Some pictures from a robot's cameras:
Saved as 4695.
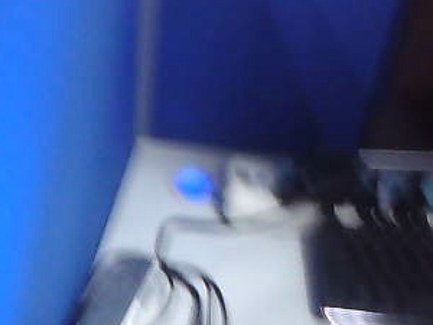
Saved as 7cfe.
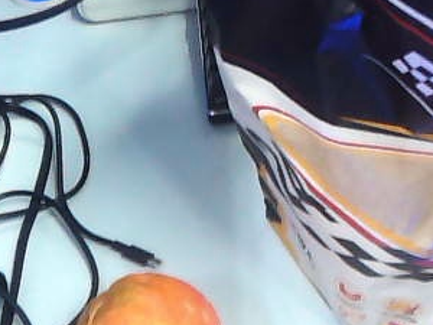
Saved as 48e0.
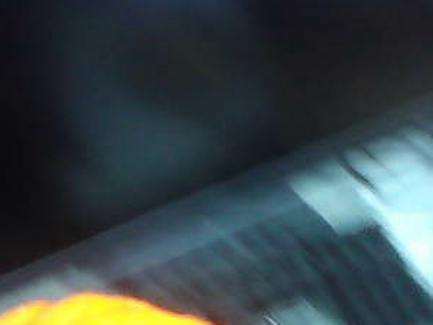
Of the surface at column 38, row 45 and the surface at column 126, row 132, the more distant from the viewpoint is the surface at column 126, row 132.
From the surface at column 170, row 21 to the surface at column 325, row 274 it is 29.5 centimeters.
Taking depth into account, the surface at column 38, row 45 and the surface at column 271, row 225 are 32.9 centimeters apart.
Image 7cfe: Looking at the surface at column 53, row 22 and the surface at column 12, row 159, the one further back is the surface at column 53, row 22.
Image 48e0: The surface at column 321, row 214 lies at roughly 56.6 centimeters from the camera.
